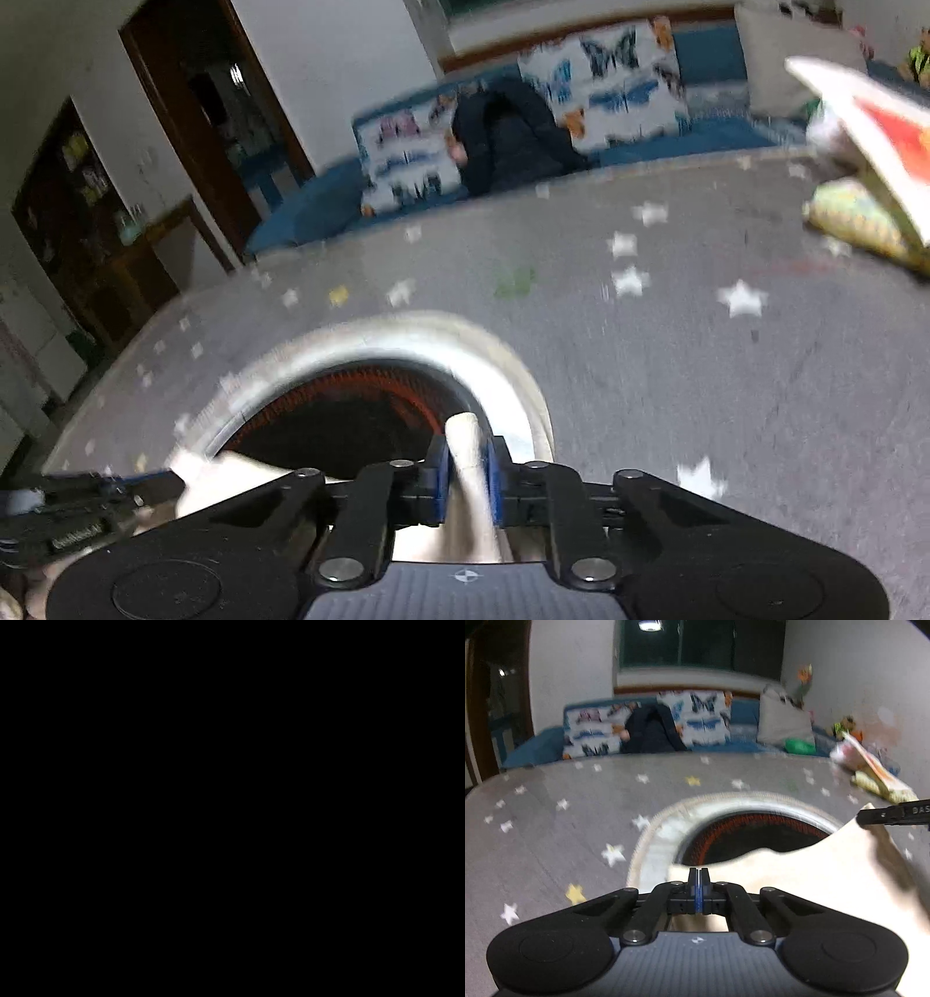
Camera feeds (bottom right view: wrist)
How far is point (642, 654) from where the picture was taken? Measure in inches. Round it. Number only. 73
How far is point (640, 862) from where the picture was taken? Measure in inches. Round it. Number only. 9
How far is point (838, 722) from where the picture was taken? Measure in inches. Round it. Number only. 67
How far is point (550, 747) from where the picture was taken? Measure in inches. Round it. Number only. 44
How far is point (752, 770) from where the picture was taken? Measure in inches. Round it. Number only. 17
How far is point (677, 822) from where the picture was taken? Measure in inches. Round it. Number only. 11
